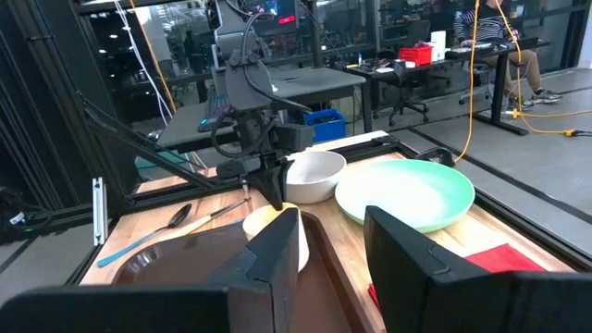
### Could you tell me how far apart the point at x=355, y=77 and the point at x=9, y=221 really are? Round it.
Around 1.12 m

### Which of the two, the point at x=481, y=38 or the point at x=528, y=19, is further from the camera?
The point at x=528, y=19

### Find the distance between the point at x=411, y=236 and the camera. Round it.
Around 0.08 m

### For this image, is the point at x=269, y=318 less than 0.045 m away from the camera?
No

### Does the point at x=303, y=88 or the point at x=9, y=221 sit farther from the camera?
The point at x=303, y=88

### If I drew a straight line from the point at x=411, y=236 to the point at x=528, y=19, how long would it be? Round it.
Around 4.86 m

